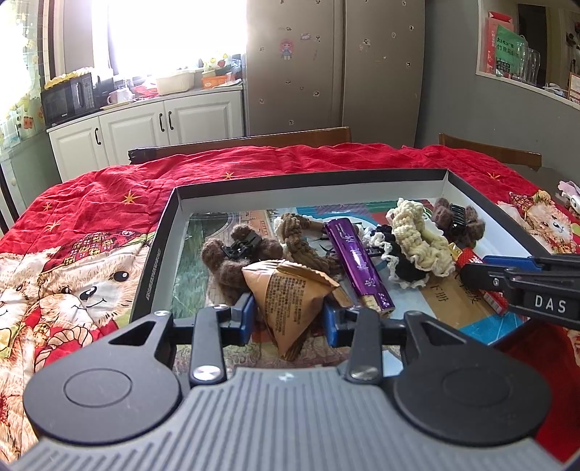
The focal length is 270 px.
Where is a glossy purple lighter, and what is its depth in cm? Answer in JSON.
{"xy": [359, 267], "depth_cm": 17.6}
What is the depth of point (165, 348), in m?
0.077
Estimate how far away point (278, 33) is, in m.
0.942
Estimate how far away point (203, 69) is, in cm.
145.6
